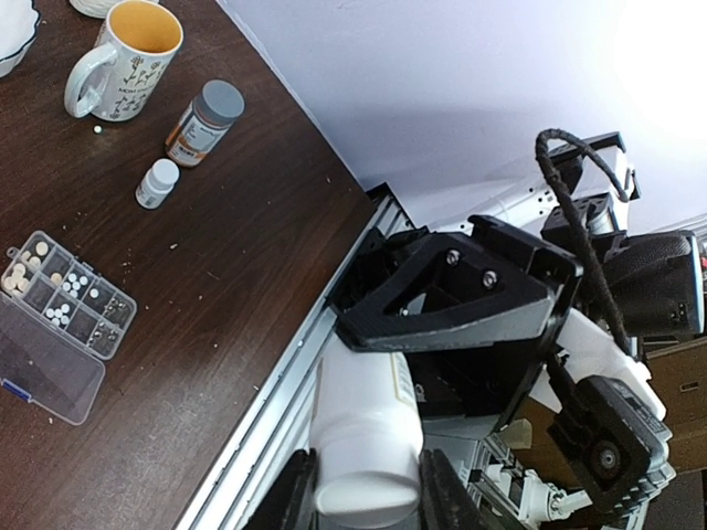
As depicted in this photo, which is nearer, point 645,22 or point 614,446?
point 614,446

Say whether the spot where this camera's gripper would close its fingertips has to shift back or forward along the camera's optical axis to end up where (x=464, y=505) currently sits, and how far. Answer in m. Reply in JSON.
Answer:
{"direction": "back", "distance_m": 0.028}

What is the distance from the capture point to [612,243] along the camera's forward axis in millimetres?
210

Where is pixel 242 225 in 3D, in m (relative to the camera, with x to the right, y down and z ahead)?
(-0.154, -0.064, 0.454)

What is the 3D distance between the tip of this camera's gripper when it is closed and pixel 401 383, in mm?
28

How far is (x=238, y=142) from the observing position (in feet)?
1.576

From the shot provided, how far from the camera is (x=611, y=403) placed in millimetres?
113

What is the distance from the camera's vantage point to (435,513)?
0.066 meters

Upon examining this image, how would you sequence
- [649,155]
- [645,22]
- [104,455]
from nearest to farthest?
[104,455] < [645,22] < [649,155]

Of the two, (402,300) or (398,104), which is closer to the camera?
(402,300)

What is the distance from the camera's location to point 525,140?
57.4 centimetres

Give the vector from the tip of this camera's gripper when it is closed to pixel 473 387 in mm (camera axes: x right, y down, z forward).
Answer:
(48, -3, 65)

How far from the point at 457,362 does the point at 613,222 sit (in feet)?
0.717

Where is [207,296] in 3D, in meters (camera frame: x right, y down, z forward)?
(-0.174, 0.023, 0.389)

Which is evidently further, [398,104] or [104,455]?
[398,104]

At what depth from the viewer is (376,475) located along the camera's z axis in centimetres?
7.7

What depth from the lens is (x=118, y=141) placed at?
34.3cm

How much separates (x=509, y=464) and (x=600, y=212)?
2.512ft

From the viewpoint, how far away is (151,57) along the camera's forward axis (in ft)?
0.896

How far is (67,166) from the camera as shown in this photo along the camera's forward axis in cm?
29.1

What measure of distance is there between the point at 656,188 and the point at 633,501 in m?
0.648

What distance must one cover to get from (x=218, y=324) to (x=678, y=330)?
0.411m

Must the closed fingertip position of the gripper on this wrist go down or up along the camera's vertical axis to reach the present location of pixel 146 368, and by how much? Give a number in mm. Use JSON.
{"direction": "down", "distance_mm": 37}

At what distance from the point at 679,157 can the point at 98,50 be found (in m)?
0.824

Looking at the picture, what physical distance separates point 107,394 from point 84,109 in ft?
0.954

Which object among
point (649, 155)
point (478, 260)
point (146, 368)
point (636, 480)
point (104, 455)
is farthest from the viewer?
point (649, 155)

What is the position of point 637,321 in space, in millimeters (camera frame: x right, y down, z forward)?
(152, 25, 167)
